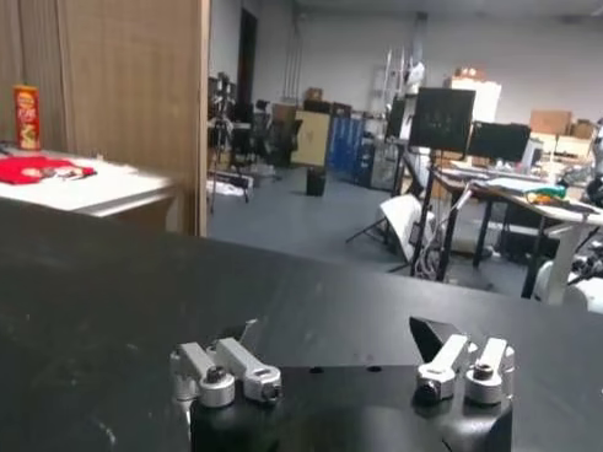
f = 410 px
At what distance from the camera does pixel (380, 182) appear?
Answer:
6.54 m
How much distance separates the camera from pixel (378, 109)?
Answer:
7.49 m
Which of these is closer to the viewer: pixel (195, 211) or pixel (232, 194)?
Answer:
Pixel (195, 211)
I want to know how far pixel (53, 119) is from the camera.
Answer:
1.54 m
